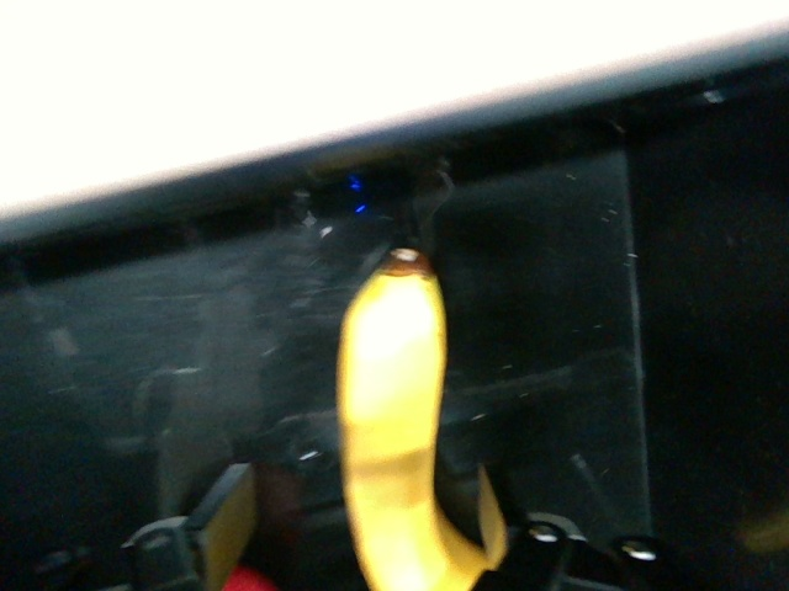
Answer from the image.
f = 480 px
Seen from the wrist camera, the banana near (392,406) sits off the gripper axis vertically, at 2.5 centimetres up.
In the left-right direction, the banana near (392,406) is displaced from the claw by 0.8 centimetres right.
